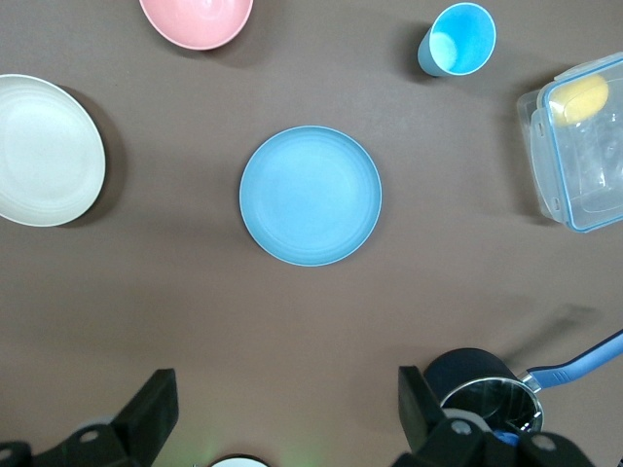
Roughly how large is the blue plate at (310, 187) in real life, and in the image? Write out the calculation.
Physical size: about 20.2 cm
Opposite edges: (239, 196), (381, 196)
Size in the image = 381 - 239 = 142 px
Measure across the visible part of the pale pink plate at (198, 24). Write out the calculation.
Physical size: about 10.7 cm
Opposite edges: (152, 24), (243, 24)
Size in the image = 243 - 152 = 91 px
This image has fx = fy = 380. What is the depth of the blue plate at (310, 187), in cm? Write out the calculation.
Depth = focal length * physical size / size in the image = 380 * 20.2 / 142 = 54.1 cm
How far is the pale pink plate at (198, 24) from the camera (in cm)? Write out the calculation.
Depth = focal length * physical size / size in the image = 380 * 10.7 / 91 = 44.7 cm
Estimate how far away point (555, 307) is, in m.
0.61
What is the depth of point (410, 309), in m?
0.60
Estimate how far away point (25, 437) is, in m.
0.64
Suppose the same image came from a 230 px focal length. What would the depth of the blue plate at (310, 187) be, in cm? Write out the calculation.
Depth = focal length * physical size / size in the image = 230 * 20.2 / 142 = 32.7 cm
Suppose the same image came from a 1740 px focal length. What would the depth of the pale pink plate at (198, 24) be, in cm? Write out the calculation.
Depth = focal length * physical size / size in the image = 1740 * 10.7 / 91 = 204.6 cm
